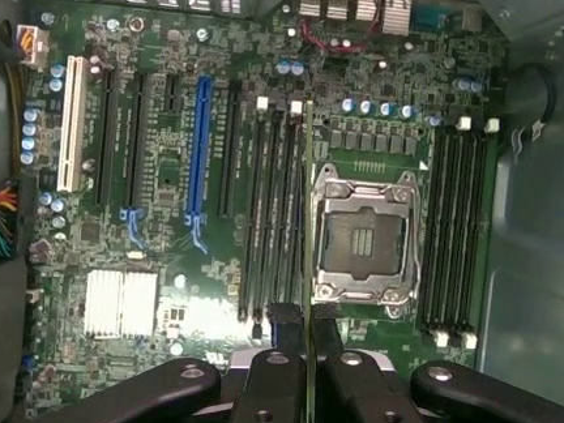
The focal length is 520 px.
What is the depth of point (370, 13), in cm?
32.4
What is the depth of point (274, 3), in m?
0.346
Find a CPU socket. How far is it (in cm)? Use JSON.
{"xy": [366, 221], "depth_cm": 35.4}
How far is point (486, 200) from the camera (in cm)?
36.3
